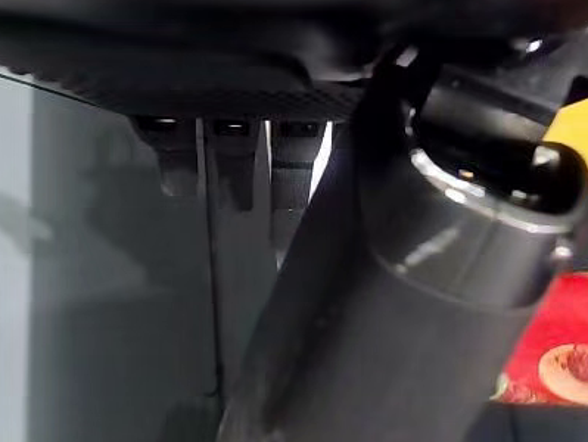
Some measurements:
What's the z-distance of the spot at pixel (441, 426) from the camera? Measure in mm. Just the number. 85
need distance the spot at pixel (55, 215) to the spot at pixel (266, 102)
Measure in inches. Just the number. 18.9
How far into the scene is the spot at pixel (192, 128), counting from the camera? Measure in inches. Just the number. 5.0
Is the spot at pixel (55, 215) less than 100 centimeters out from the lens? yes
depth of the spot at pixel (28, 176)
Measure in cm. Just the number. 47.3
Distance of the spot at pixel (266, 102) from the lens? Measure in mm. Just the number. 86
